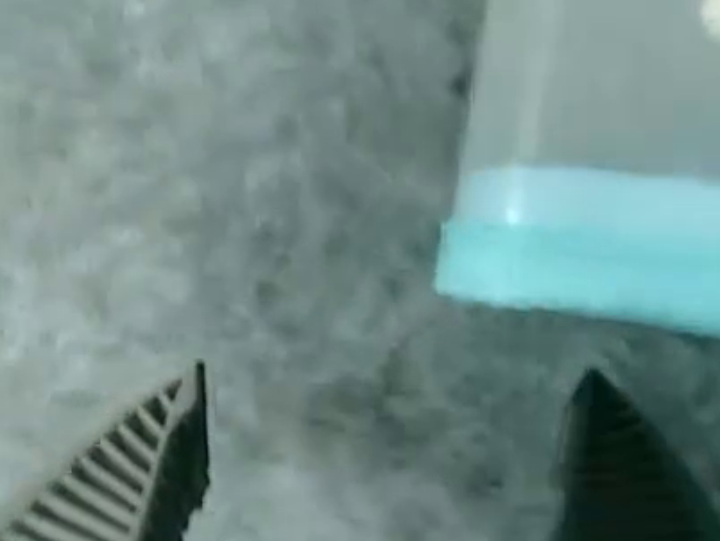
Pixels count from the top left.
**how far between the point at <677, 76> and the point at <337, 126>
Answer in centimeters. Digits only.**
5.7

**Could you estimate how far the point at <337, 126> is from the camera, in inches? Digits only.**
5.9

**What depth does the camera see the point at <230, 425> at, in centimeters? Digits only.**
15.2

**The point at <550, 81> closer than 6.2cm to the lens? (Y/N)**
N

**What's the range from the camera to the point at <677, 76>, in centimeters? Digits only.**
13.4

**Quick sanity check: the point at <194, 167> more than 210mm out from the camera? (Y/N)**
N

